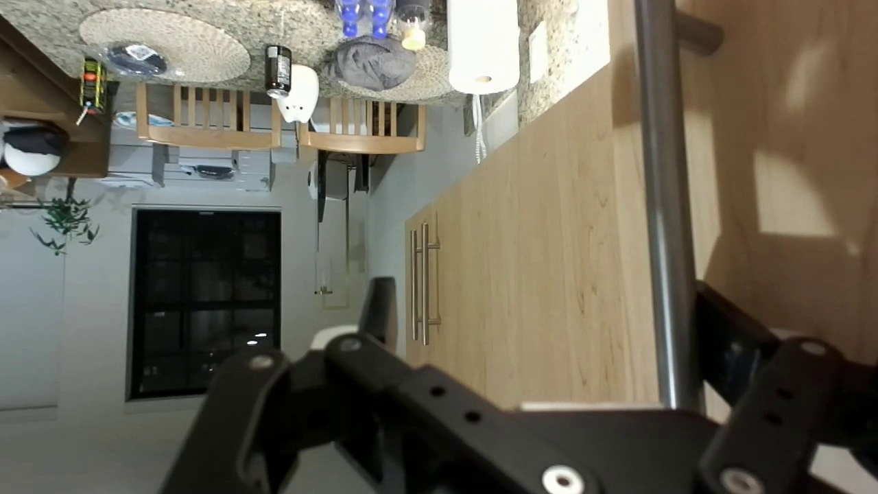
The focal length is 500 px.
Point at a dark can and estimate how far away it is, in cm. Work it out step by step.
Location: (278, 55)
Opposite edges: (278, 45), (278, 97)
Size in the image = 97 - 45 = 52 px
Actual size ≈ 12.9 cm
Depth = focal length * actual size / size in the image = 500 * 12.9 / 52 = 124.0 cm
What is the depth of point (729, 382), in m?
0.13
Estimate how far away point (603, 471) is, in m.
0.08
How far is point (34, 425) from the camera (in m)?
4.15
